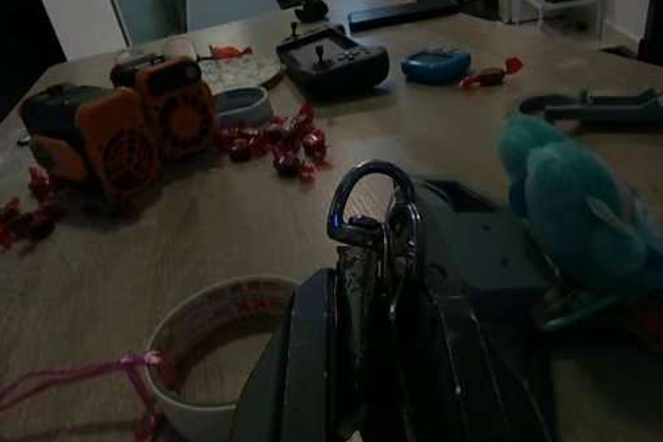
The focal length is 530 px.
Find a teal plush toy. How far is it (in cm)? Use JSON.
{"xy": [591, 222], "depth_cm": 19.0}
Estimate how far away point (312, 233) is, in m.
0.327
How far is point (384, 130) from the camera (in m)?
0.445
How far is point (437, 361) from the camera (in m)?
0.075
